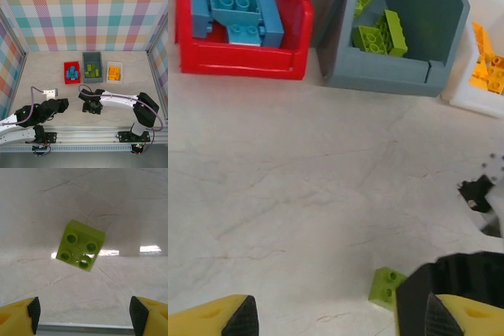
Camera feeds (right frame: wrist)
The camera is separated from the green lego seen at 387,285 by 329 millimeters.
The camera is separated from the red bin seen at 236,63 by 334 millimeters.
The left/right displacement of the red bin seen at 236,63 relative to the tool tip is 97 millimeters left.
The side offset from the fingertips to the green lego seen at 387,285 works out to 44 millimeters right.
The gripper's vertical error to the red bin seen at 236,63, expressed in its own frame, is 25 millimeters up.
